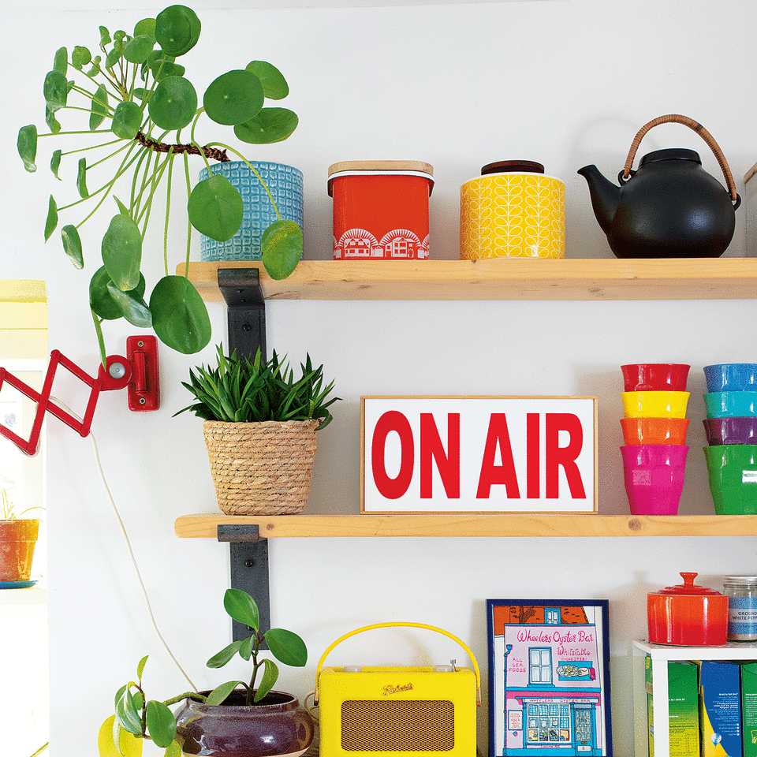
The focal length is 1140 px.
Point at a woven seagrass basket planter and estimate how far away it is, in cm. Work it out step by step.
Location: (261, 465)
Edges: (210, 461), (312, 468)
Apparent span = √((312 − 210)² + (468 − 461)²) = 102 px
Physical span ≈ 12.8 cm
Distance = focal length × physical span ÷ apparent span = 1140 × 12.8 ÷ 102 = 143.1 cm
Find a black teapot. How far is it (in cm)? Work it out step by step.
Location: (666, 202)
Edges: (592, 202), (740, 202)
Apparent span = 740 − 592 = 148 px
Physical span ≈ 18.9 cm
Distance = focal length × physical span ÷ apparent span = 1140 × 18.9 ÷ 148 = 145.6 cm
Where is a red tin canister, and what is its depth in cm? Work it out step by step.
Location: (381, 209)
Edges: (368, 258), (393, 160)
Apparent span = √((393 − 368)² + (258 − 160)²) = 101 px
Physical span ≈ 12.9 cm
Distance = focal length × physical span ÷ apparent span = 1140 × 12.9 ÷ 101 = 145.6 cm
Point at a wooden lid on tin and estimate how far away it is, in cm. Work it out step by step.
Location: (382, 169)
Edges: (329, 168), (433, 169)
Apparent span = √((433 − 329)² + (169 − 168)²) = 104 px
Physical span ≈ 13.3 cm
Distance = focal length × physical span ÷ apparent span = 1140 × 13.3 ÷ 104 = 145.8 cm
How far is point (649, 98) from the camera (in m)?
1.594
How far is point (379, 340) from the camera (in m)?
1.581
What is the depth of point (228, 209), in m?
1.300
